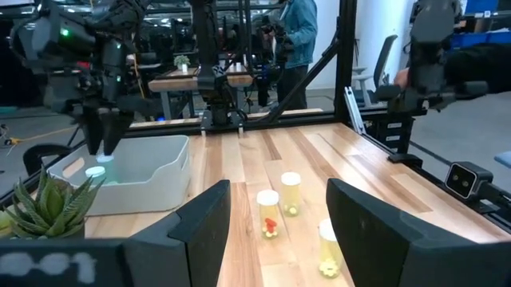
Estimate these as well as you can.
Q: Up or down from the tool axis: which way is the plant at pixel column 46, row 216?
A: down
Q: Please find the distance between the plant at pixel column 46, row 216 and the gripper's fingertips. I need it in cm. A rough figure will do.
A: about 30 cm
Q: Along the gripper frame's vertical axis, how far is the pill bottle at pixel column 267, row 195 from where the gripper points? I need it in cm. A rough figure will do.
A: down: 11 cm
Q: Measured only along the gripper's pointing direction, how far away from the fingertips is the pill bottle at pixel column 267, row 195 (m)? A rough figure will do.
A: about 0.19 m
